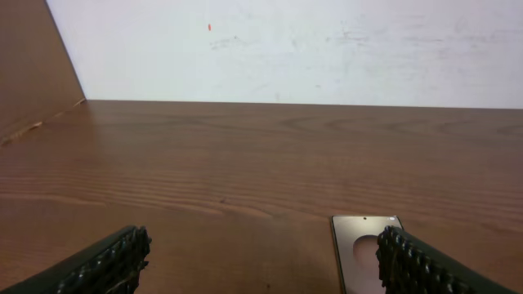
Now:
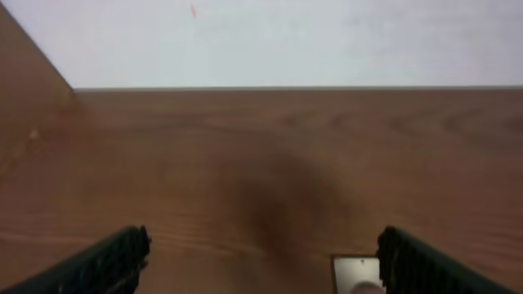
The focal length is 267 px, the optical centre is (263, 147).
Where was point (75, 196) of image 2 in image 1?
[62, 165]
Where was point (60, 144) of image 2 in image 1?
[60, 131]
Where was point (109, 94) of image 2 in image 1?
[119, 103]
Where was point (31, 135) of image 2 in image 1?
[36, 124]
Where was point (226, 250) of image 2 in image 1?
[214, 209]
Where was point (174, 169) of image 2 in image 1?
[170, 150]
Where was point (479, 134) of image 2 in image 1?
[469, 135]
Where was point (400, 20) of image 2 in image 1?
[382, 39]
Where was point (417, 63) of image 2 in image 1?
[402, 81]
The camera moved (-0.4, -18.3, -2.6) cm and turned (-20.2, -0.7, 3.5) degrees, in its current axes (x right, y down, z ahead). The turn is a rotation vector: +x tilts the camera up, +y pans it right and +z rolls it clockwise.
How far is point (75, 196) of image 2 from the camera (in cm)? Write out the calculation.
Match in image 1: (62, 165)
Lens distortion: small
With the camera's turn undone = (62, 165) rotated by (20.2, 0.7, -3.5) degrees = (60, 82)
Shift in y = 82 - 196 = -114 px
Pixels from centre = 82 - 147 = -65 px
Depth = (focal length · move down - pixels from centre · move ahead) / shift = (267 · (-18.3) - (-65) · (-2.6)) / (-114) = (-4886.1 - 169) / (-114) = -5055.1 / (-114) = 44.3 cm
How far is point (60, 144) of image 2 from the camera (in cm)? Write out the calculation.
Match in image 1: (60, 131)
Lens distortion: small
With the camera's turn undone = (60, 131) rotated by (20.2, 0.7, -3.5) degrees = (46, 45)
Shift in y = 45 - 144 = -99 px
Pixels from centre = 45 - 147 = -102 px
Depth = (focal length · move down - pixels from centre · move ahead) / shift = (267 · (-18.3) - (-102) · (-2.6)) / (-99) = (-4886.1 - 265.2) / (-99) = -5151.3 / (-99) = 52.0 cm
